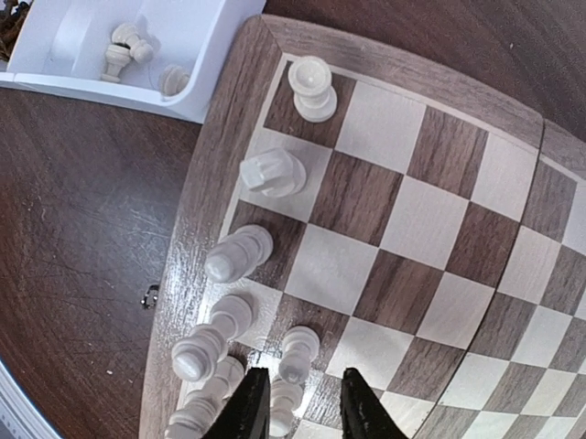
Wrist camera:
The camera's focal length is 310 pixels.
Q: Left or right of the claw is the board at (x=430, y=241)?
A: right
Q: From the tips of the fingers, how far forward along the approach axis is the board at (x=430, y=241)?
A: 1.6 in
